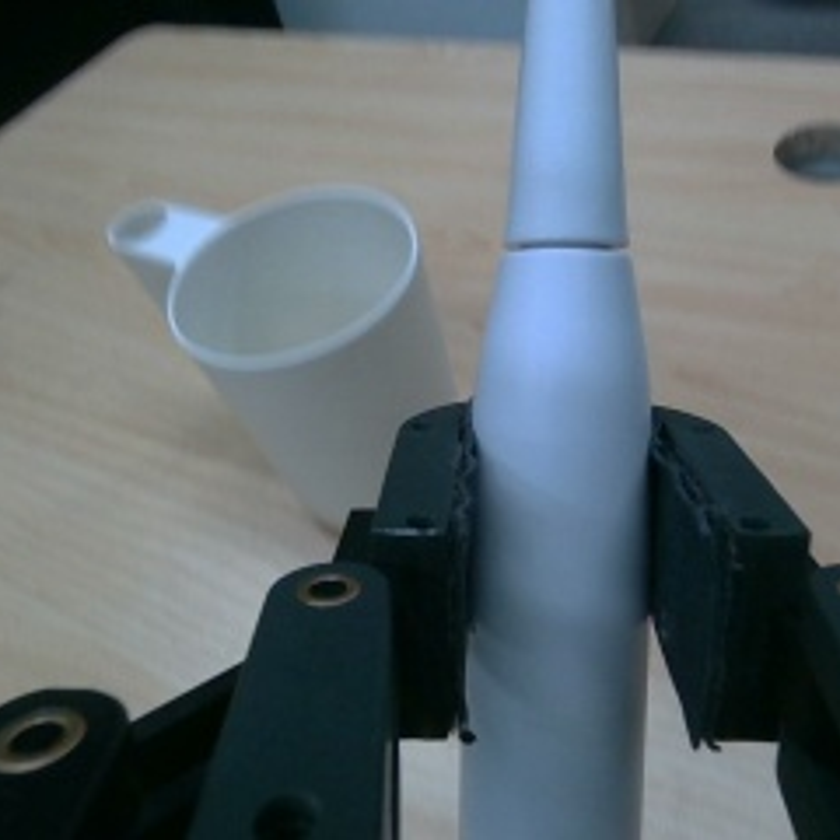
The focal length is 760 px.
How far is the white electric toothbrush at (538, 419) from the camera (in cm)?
9.1
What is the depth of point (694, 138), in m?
0.390
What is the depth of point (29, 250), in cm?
43.7
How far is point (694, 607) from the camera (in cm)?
8.0
